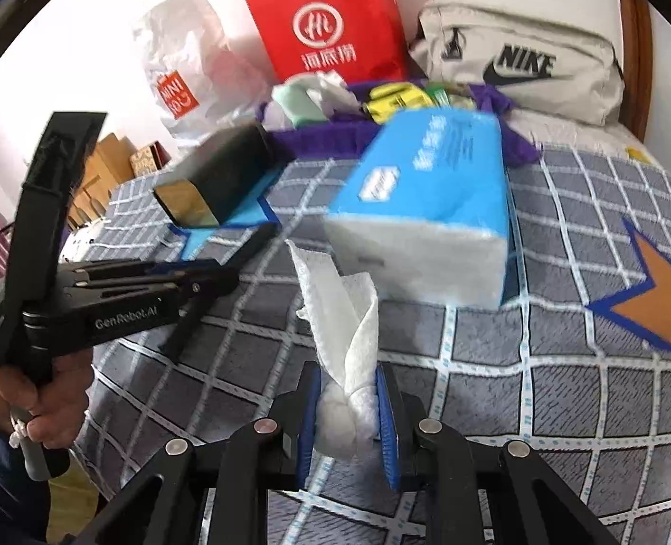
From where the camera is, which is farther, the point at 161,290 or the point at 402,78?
the point at 402,78

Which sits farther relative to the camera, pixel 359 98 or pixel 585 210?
pixel 359 98

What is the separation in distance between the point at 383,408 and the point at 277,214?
0.204 m

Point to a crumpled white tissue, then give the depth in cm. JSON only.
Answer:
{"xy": [346, 320], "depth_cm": 12.4}

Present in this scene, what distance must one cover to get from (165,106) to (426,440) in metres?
0.665

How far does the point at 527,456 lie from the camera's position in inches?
2.06

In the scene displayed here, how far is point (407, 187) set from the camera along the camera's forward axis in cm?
13.2

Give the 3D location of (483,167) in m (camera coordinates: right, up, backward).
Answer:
(0.075, 0.056, -0.131)

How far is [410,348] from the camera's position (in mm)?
139

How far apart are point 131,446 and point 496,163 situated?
0.928 feet

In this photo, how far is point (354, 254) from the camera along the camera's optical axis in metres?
0.150

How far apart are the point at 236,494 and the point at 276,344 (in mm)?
117

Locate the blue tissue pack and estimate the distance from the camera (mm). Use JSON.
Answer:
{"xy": [429, 192], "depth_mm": 127}

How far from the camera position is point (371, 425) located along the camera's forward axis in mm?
97

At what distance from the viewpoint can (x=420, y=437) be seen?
0.223 ft

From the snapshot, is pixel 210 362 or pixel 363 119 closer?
pixel 210 362

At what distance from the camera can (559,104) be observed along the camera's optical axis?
278 millimetres

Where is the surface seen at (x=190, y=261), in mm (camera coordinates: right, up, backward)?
(-107, 10, -196)

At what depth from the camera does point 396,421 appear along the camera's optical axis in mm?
75
